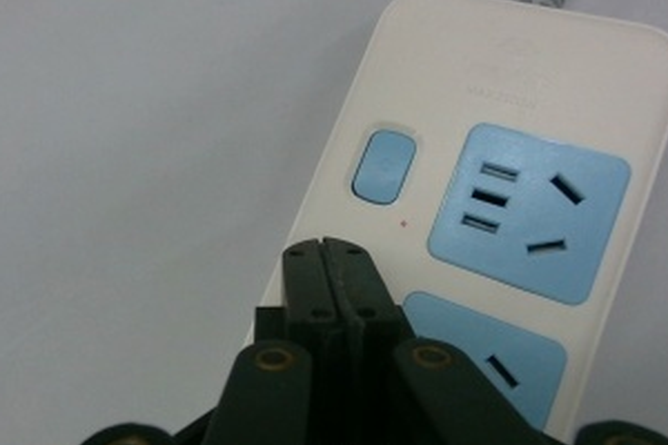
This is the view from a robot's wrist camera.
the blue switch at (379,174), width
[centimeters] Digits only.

1.1

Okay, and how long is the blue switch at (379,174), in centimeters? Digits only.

1.9

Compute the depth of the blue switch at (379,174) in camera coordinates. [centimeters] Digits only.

11.6

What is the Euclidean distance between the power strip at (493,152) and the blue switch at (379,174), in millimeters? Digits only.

26

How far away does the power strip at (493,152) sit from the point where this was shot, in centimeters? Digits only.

11.0

